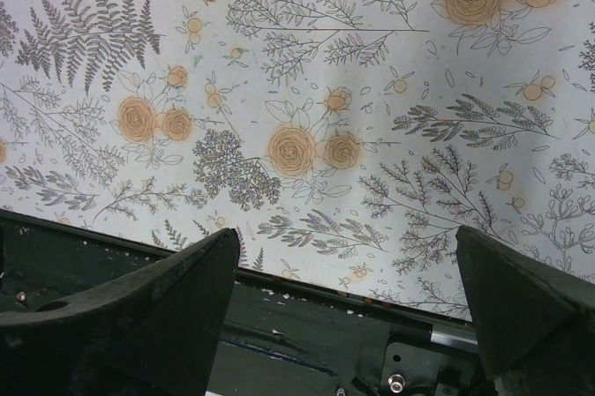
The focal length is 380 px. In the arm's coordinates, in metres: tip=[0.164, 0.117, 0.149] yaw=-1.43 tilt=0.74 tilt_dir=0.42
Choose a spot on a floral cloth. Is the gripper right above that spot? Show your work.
Floral cloth: pixel (343, 113)
Going straight down, the gripper lands at: (396, 181)
Gap right in the image ≈ -0.039 m
Gap up in the image ≈ 0.051 m
Image right, in the arm's axes = (cos(yaw), sin(yaw)) = (cos(-1.43), sin(-1.43)) = (0.140, -0.990)
Image up, in the arm's axes = (-sin(yaw), cos(yaw)) = (0.990, 0.140)
Move = gap right × image right + gap up × image up = -0.039 × (0.140, -0.990) + 0.051 × (0.990, 0.140) = (0.045, 0.046) m
New position = tip + move = (0.164, 0.117) + (0.045, 0.046) = (0.209, 0.163) m
Distance to move = √(0.045² + 0.046²) = 0.064 m
Lined up (within 0.02 m)? 0.064 ≥ 0.02, so no
